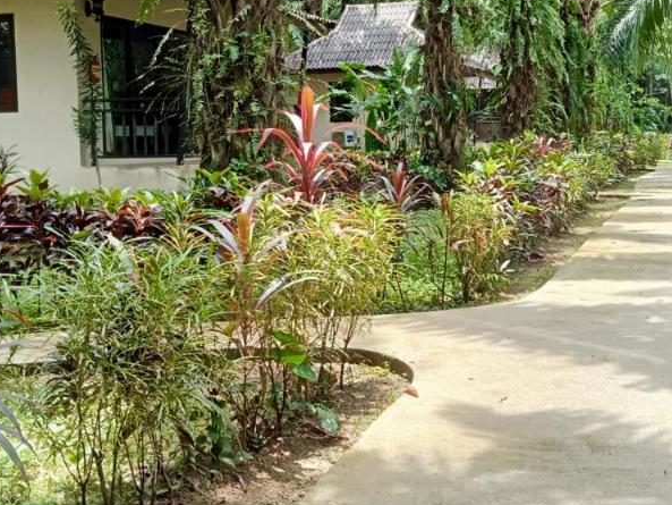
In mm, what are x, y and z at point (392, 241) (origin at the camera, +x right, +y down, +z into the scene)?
(361, -75, 6020)

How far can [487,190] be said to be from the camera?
952 centimetres

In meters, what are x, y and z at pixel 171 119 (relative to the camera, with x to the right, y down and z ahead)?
(-2.51, -2.05, 14.74)

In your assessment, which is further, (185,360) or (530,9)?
(530,9)

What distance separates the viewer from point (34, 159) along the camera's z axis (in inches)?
514

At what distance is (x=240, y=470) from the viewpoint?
13.9 ft

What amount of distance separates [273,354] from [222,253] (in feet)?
2.12

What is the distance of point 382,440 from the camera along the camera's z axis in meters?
4.61

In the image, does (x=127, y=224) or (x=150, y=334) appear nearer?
(x=150, y=334)

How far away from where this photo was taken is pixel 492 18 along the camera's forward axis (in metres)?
12.9

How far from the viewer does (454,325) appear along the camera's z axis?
7.07 m

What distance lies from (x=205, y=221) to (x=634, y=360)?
9.05 ft

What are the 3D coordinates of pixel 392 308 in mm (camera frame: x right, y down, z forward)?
(472, 452, 7875)

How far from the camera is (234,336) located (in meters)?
4.41

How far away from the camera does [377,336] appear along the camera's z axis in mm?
6783

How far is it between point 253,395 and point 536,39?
11.6 meters

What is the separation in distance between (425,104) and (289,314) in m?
7.28

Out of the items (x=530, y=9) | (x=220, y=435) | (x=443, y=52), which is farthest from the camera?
(x=530, y=9)

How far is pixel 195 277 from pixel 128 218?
3973mm

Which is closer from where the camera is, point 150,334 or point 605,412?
point 150,334

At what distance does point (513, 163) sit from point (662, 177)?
18.0m

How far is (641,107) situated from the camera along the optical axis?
36873 mm

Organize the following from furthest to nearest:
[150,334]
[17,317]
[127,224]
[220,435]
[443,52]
[443,52] > [127,224] > [220,435] > [150,334] > [17,317]
